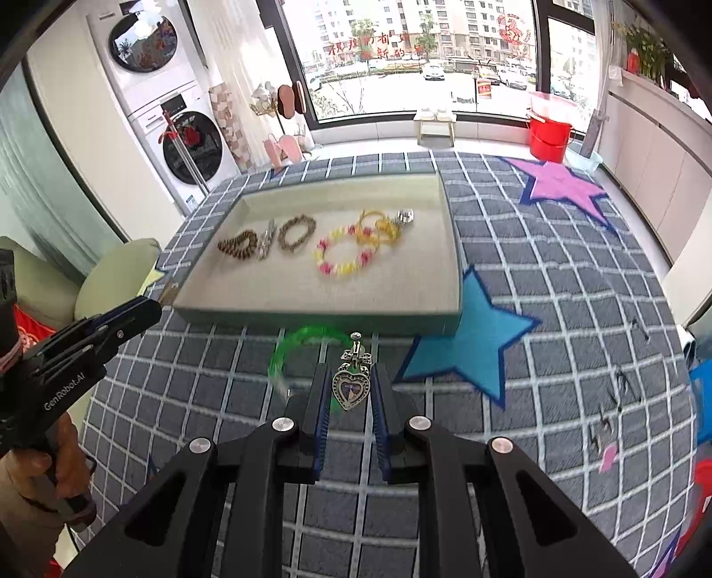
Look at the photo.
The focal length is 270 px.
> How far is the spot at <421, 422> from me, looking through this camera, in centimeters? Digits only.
7.4
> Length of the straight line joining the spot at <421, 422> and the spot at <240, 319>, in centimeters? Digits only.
21.2
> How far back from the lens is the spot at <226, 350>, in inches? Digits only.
9.8
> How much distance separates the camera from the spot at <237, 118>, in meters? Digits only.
1.459
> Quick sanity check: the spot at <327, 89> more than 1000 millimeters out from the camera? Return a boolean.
True
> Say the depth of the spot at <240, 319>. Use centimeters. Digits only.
24.5
